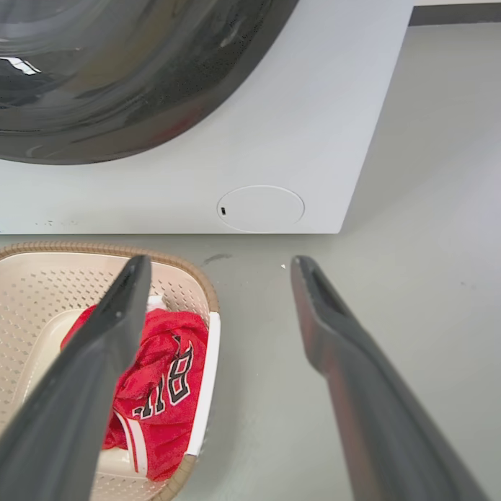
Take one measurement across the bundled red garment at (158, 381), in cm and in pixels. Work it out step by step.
Actual span ≈ 17.2 cm
Endpoints: (139, 472), (174, 312)
Apparent span = √((174 - 139)² + (472 - 312)²) = 164 px
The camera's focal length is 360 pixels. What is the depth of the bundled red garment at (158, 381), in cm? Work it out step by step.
Distance = focal length · actual span / apparent span = 360 · 17.2 / 164 = 37.8 cm
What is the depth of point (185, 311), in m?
0.459
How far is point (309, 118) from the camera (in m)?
0.340
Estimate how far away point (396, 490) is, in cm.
5.5
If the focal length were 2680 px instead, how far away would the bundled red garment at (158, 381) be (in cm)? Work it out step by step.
Distance = focal length · actual span / apparent span = 2680 · 17.2 / 164 = 281.1 cm
